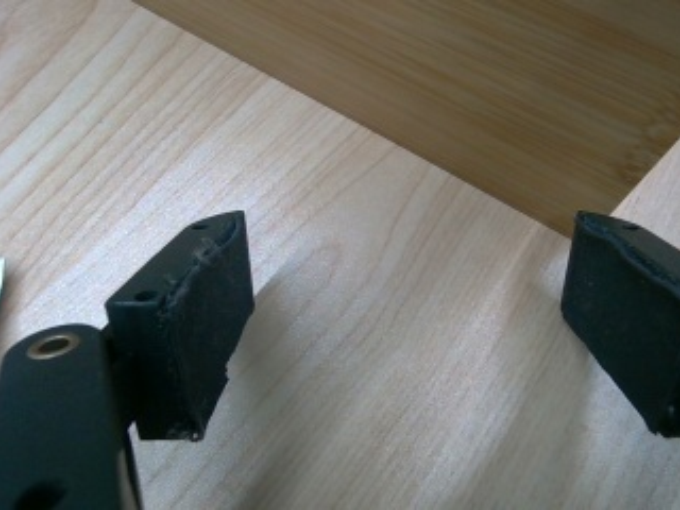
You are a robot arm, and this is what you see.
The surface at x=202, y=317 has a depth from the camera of 0.07 m.
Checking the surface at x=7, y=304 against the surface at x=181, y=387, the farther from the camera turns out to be the surface at x=7, y=304.
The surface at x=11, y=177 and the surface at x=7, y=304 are 0.04 m apart.
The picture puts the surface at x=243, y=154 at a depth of 0.12 m.
